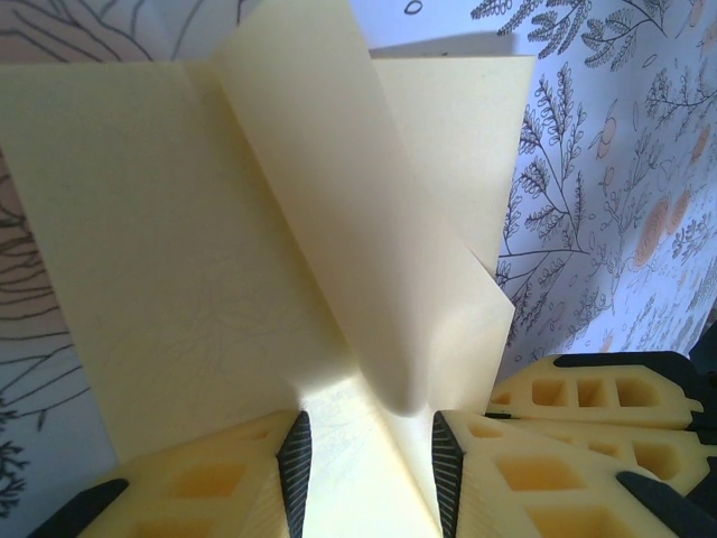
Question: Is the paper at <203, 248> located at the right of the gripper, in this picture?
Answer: no

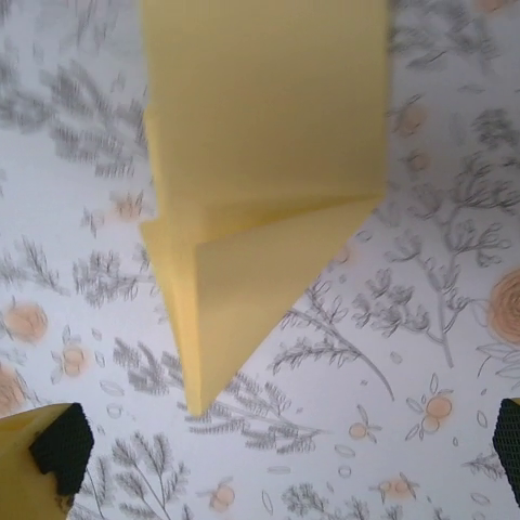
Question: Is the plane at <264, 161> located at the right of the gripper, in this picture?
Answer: no

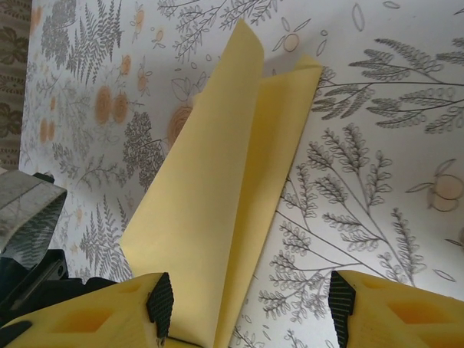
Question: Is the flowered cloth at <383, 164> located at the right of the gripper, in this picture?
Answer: yes

